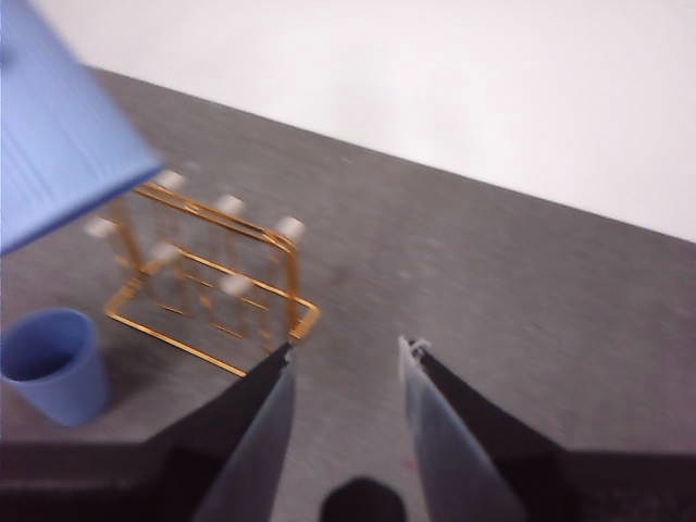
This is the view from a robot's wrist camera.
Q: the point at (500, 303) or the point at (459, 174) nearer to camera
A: The point at (500, 303) is closer to the camera.
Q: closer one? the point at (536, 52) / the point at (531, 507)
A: The point at (531, 507) is closest.
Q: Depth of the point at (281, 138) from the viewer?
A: Its depth is about 87.4 cm.
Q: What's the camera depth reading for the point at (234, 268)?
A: Depth: 65.2 cm.
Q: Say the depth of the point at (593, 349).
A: 61.6 cm from the camera.
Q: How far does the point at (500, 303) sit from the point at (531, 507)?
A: 61.5 cm
